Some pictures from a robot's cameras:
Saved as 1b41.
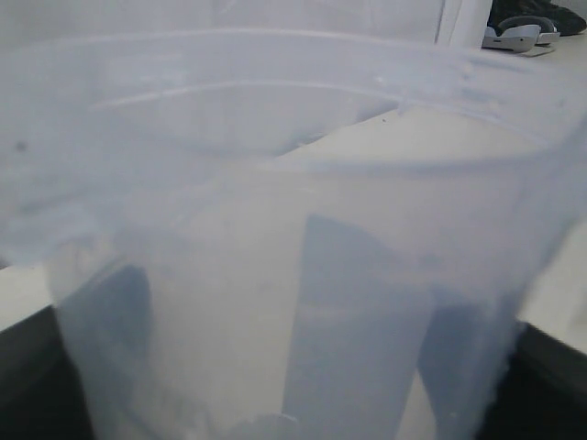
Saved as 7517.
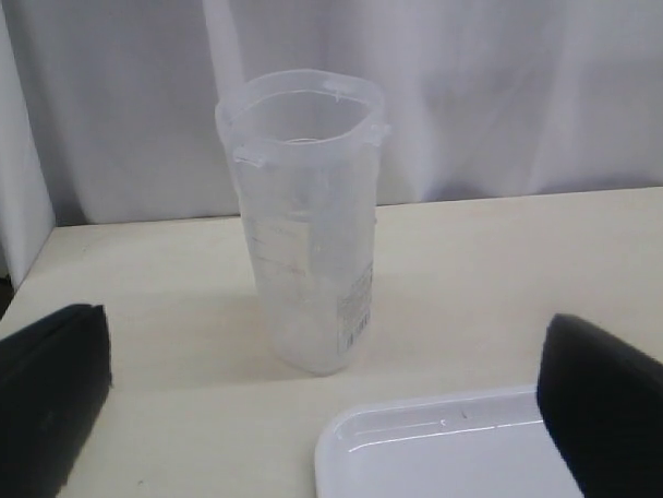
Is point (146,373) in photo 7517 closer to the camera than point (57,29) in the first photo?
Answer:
nope
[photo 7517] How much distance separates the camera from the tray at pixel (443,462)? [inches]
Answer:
11.5
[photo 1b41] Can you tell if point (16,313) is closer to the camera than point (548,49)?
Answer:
yep
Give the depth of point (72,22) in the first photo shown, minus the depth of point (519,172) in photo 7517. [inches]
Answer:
-6.5
